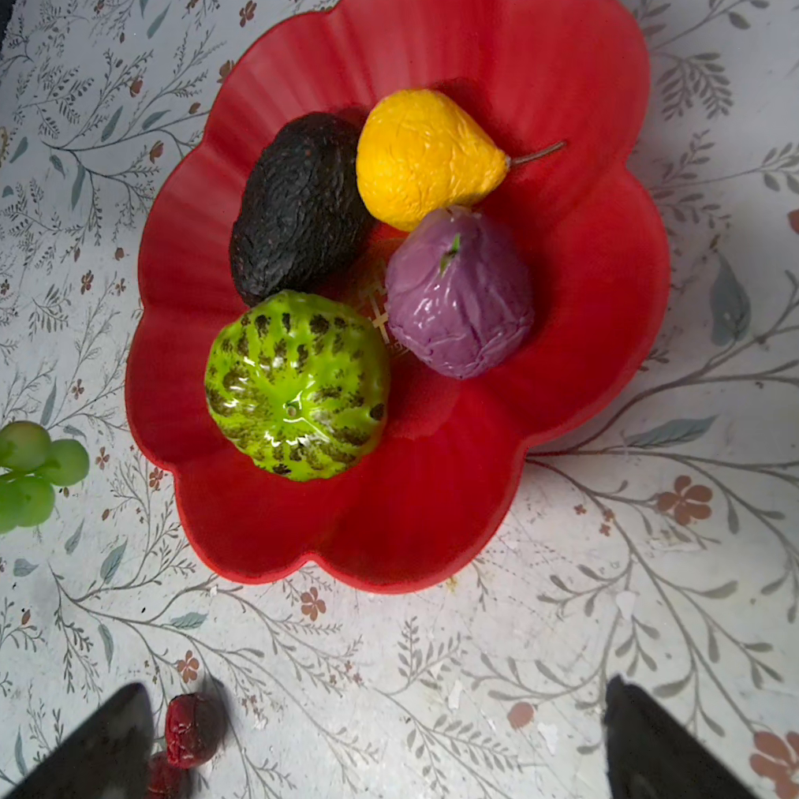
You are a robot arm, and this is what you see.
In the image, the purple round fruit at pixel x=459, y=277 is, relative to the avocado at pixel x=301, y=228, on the right.
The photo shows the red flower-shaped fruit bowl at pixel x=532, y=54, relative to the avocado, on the right.
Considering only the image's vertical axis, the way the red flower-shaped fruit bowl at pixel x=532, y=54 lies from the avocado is up.
